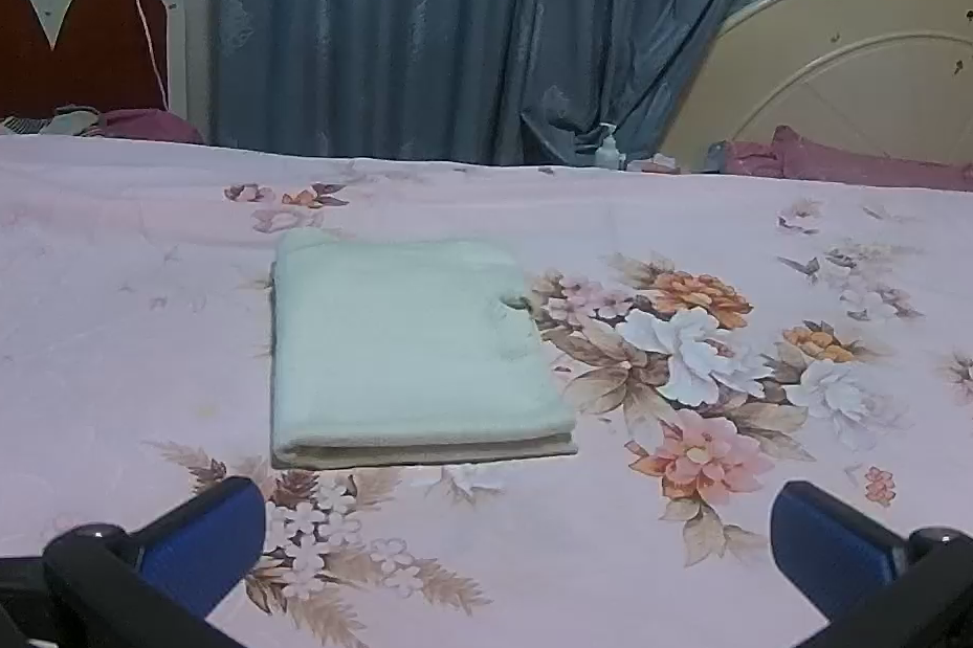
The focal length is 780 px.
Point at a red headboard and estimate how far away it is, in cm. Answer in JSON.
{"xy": [7, 20], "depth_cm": 163.3}
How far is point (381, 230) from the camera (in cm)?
72.0
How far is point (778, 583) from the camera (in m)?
0.382
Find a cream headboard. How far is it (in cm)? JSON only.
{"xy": [908, 62], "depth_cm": 194.0}
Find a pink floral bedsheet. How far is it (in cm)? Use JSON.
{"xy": [18, 324], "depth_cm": 50.8}
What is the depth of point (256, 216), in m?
0.709
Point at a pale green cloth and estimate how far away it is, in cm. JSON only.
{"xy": [416, 350], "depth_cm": 50.6}
